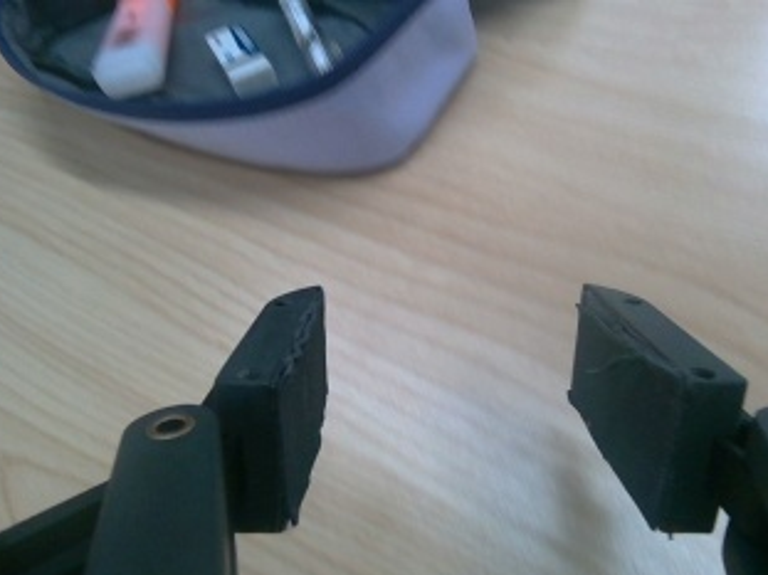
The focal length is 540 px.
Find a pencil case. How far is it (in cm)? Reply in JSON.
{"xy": [339, 117], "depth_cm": 17.0}
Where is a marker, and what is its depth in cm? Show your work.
Pixel: (137, 40)
Endpoints: (102, 41), (167, 53)
Apparent size = sqrt((167 - 102)**2 + (53 - 41)**2) = 66 px
Actual size ~ 2.7 cm
Distance from the camera = focal length * actual size / apparent size = 540 * 2.7 / 66 = 22.1 cm
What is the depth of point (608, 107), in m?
0.195
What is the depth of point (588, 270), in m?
0.153
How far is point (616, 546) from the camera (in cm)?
11.2
